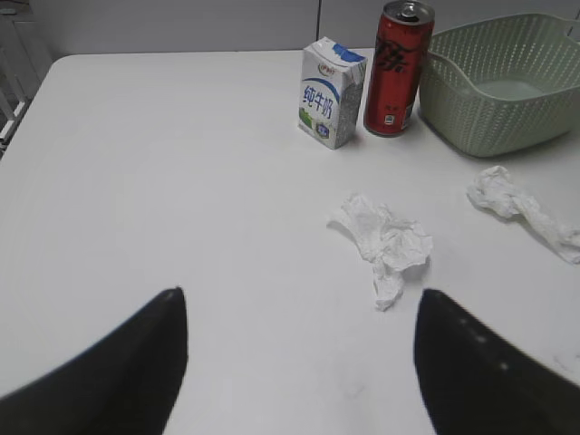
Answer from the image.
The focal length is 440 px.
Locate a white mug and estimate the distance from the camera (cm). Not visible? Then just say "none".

none

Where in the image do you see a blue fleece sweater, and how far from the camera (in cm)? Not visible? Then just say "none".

none

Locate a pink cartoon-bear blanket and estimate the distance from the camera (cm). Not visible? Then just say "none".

none

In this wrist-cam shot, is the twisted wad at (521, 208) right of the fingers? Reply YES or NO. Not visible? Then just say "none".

YES

